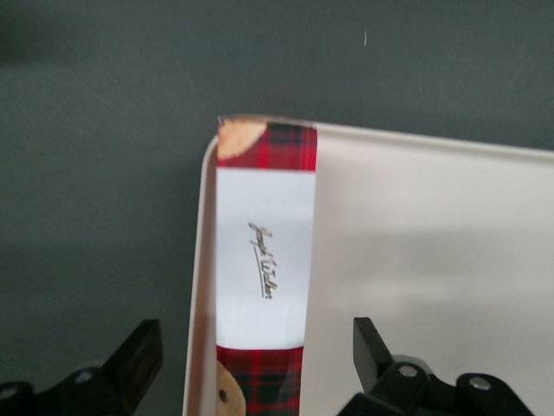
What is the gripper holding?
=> Nothing
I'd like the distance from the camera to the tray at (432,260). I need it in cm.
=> 22.2 cm
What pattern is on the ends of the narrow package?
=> It has a red and dark green tartan plaid pattern.
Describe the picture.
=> A narrow package with plaid ends and a white middle lies along the side of a pale tray on a dark grey surface, with black gripper fingers at the bottom of the view.
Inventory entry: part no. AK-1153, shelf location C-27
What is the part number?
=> The part number is AK-1153.
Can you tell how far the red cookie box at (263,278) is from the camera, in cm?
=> 14.0 cm
